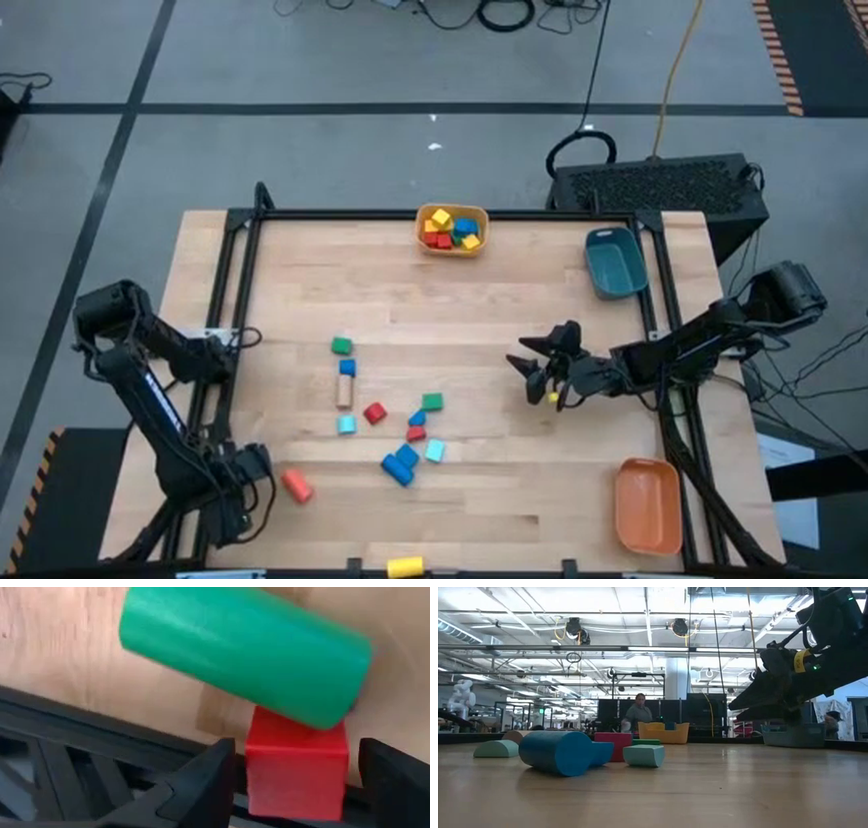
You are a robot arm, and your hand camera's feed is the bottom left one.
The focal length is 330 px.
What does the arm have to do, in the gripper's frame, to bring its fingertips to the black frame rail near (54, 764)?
Left 77 mm; down 1 mm; back 5 mm
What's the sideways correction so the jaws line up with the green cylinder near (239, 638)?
Left 16 mm
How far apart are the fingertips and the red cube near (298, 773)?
Around 14 mm
